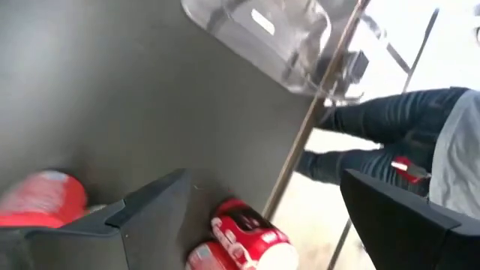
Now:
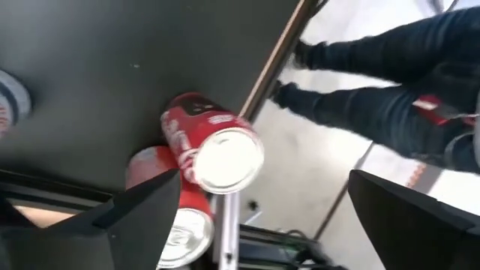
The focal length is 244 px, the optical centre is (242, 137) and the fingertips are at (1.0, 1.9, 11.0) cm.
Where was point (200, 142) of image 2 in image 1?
[259, 257]
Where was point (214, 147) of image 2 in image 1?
[268, 259]
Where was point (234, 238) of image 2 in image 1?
out of view
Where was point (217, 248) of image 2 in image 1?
out of view
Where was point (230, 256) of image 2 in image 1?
out of view
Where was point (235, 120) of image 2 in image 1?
[278, 236]
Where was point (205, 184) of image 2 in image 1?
out of view
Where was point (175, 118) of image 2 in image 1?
[229, 229]
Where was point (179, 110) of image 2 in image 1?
[232, 222]
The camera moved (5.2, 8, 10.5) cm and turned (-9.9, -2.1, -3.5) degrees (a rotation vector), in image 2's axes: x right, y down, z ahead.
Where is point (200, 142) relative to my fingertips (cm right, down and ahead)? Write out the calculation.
Same point in image 1: (259, 257)
Lens distortion: small
Corrected for the turn = (259, 257) rotated by (9.9, 2.1, 3.5) degrees = (261, 210)
Disparity in y = 210 - 142 = 68 px
Pixels from centre = 210 - 137 = 73 px
Depth = (focal length · move down - pixels from centre · move ahead) / disparity = (244 · 8 - 73 · 10.5) / 68 = (1952 - 766.5) / 68 = 1185.5 / 68 = 17.4 cm
Right of the camera = (x - centre x) · depth / focal length = (200 - 242) · 17.4 / 244 = -3.0 cm
Down from the camera = (y - centre y) · depth / focal length = (142 - 137) · 17.4 / 244 = 0.4 cm
Offset = (right, down, depth) - fingertips = (-3.0, 0.4, 17.4) - (1.0, 1.9, 11.0) = (-4.0, -1.5, 6.4) cm
Would the fingertips close on that exact spot? no
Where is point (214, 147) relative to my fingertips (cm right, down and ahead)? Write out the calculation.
Same point in image 1: (268, 259)
Lens distortion: small
Corrected for the turn = (268, 259) rotated by (9.9, 2.1, 3.5) degrees = (269, 212)
Disparity in y = 212 - 147 = 65 px
Pixels from centre = 212 - 137 = 75 px
Depth = (focal length · move down - pixels from centre · move ahead) / disparity = (244 · 8 - 75 · 10.5) / 65 = (1952 - 787.5) / 65 = 1164.5 / 65 = 17.9 cm
Right of the camera = (x - centre x) · depth / focal length = (214 - 242) · 17.9 / 244 = -2.1 cm
Down from the camera = (y - centre y) · depth / focal length = (147 - 137) · 17.9 / 244 = 0.7 cm
Offset = (right, down, depth) - fingertips = (-2.1, 0.7, 17.9) - (1.0, 1.9, 11.0) = (-3.1, -1.2, 6.9) cm
Would the fingertips close on that exact spot? no
